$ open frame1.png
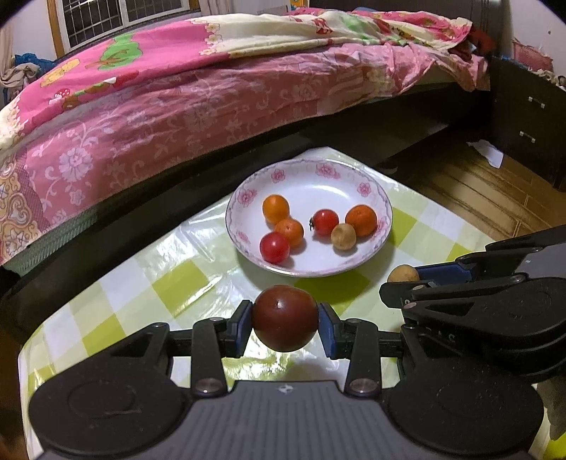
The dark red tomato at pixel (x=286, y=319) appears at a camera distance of 13.5 centimeters.
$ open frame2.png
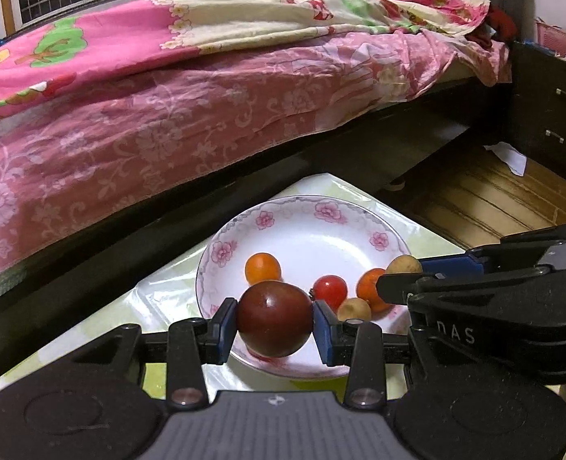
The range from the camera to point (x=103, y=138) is 22.1 centimeters.
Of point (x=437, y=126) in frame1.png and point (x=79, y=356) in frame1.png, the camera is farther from point (x=437, y=126) in frame1.png.
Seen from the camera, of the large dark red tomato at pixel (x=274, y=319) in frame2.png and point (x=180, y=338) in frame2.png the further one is the large dark red tomato at pixel (x=274, y=319) in frame2.png.
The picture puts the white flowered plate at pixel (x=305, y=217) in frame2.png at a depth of 30.9 centimeters.
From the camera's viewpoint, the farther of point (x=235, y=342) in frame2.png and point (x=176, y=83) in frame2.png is point (x=176, y=83) in frame2.png.
